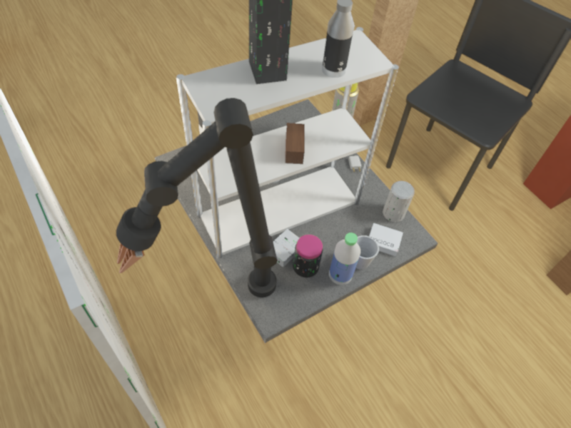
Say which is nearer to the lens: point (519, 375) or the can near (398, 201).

the can near (398, 201)

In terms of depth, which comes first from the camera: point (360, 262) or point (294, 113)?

point (360, 262)

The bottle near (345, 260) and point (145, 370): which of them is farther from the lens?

point (145, 370)

